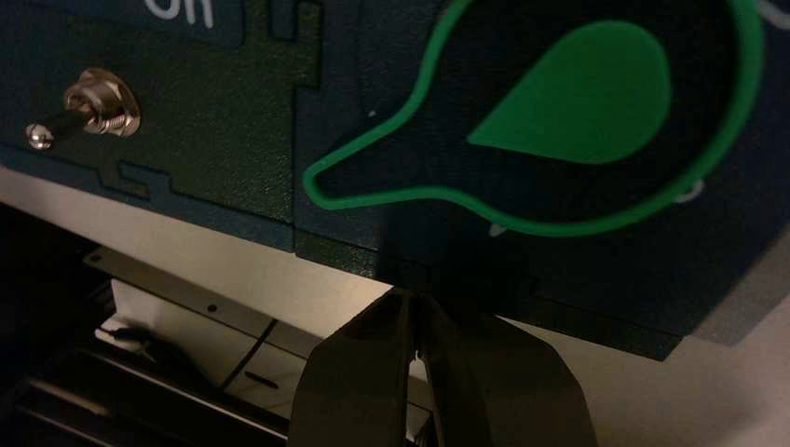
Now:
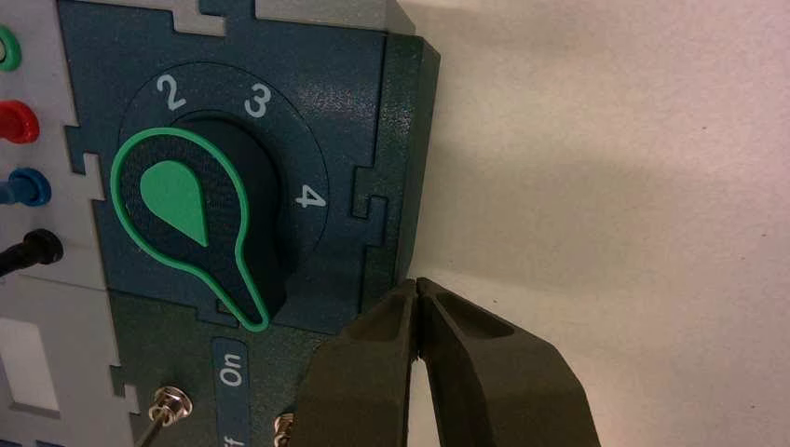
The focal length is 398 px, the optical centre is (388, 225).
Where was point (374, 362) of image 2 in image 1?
on the gripper
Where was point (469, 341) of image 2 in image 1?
on the gripper
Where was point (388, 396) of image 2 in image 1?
on the gripper
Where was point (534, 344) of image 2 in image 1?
on the gripper
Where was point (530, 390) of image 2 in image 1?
on the gripper
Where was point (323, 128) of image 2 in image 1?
out of view
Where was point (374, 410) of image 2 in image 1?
on the gripper
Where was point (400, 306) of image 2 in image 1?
on the gripper
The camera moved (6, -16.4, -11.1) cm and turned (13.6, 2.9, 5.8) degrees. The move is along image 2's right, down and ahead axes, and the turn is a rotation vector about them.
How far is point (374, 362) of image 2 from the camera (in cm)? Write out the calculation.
Match in image 1: it moves with the camera, so can't triangulate
Depth by eye ≈ 7.8 cm
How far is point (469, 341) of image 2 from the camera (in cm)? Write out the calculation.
Match in image 1: it moves with the camera, so can't triangulate
Depth by eye ≈ 8.6 cm
